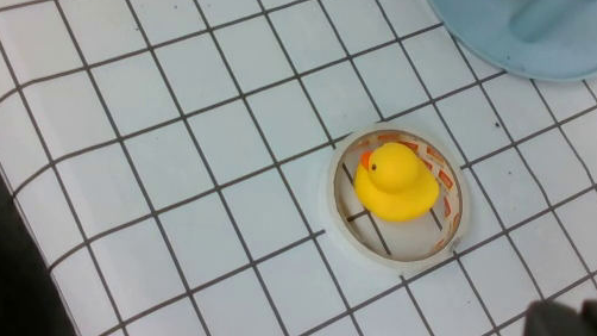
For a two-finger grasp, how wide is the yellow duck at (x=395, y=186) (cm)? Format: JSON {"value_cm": 4.4}
